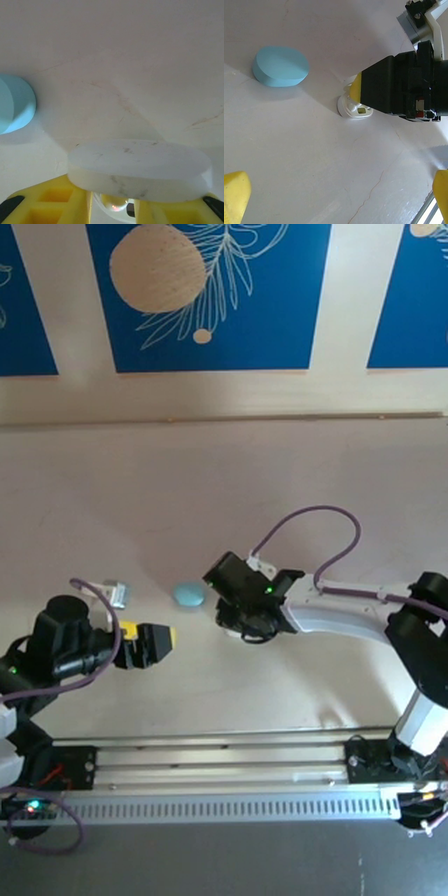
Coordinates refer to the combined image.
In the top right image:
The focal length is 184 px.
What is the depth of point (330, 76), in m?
0.265
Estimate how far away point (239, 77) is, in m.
0.186
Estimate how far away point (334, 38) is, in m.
0.300
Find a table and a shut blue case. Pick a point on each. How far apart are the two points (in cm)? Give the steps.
Table: pixel (259, 140), depth ≈ 17.8 cm
Shut blue case: pixel (280, 65), depth ≈ 19.0 cm
Offset in the image plane ≈ 7.7 cm
Depth offset = 19.0 − 17.8 = 1.2 cm
Distance = √(offset in the image plane² + depth offset²) = √(7.7² + 1.2²) = 7.8 cm
